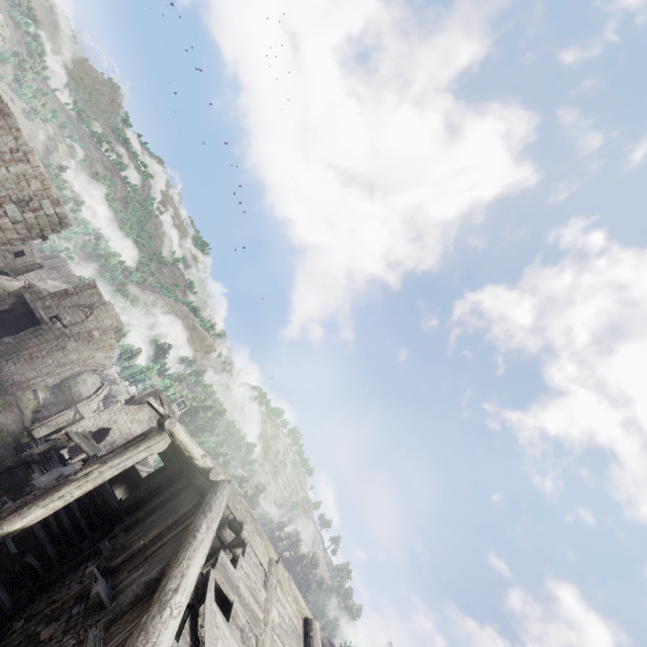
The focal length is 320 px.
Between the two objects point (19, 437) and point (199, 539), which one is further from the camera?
point (19, 437)

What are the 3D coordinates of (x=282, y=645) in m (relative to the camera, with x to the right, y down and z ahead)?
(-0.93, 7.32, 7.36)

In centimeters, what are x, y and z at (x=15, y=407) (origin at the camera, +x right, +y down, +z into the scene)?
(-2800, 768, 2942)

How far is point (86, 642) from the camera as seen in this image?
5.06m

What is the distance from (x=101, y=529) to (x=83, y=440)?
17.8 m

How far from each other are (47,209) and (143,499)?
1283 cm

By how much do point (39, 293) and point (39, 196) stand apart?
65.9ft

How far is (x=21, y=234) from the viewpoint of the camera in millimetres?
14625

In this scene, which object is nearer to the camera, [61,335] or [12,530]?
[12,530]

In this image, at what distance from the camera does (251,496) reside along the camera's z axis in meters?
66.0

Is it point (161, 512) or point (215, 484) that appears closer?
point (215, 484)

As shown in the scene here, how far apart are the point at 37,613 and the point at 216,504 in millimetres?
4324

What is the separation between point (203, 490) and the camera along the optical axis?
923cm

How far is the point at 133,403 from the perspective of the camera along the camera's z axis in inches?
1550

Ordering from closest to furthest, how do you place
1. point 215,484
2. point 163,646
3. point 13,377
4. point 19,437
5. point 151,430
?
point 163,646 < point 215,484 < point 151,430 < point 19,437 < point 13,377

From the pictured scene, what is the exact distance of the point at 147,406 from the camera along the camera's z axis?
35219 millimetres

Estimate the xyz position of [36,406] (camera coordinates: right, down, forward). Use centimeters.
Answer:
(-2985, 869, 3369)

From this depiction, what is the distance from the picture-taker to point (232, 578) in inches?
279

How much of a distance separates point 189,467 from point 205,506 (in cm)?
558

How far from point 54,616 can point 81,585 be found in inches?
23.0

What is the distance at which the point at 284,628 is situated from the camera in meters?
7.80

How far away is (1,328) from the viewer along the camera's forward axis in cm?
3058

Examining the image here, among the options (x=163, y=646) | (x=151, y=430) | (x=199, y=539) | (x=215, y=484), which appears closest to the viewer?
(x=163, y=646)
